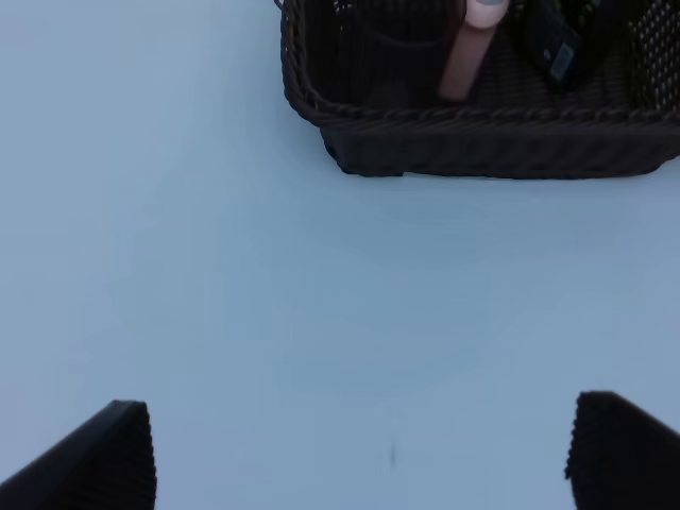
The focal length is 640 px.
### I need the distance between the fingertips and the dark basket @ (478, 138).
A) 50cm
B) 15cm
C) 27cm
C) 27cm

